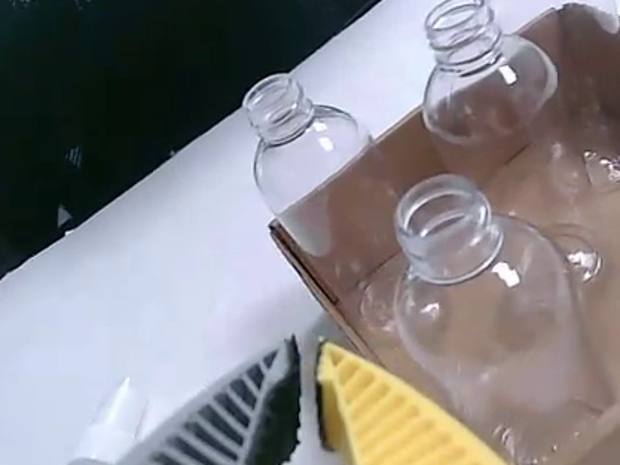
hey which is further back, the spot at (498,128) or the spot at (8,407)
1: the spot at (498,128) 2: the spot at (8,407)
2
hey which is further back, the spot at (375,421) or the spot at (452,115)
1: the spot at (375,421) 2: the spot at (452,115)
2
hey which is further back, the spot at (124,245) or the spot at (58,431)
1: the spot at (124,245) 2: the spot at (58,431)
1
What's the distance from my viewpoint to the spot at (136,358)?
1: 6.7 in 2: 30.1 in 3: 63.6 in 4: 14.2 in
4
